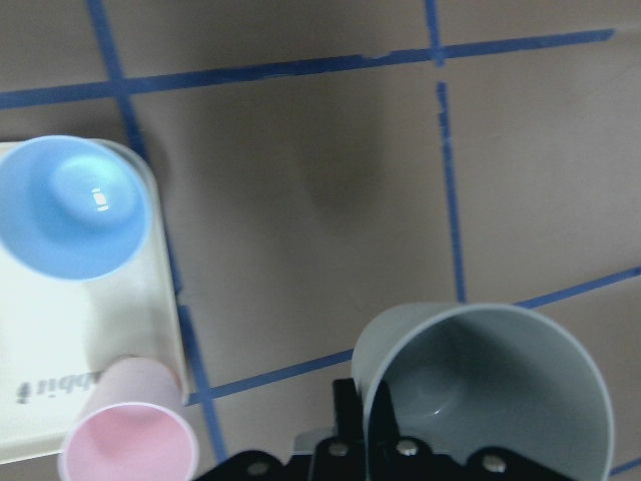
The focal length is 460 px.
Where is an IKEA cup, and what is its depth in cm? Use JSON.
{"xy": [479, 376], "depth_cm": 20.7}
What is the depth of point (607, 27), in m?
0.42
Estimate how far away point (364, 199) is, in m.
0.38
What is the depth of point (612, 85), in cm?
43.1
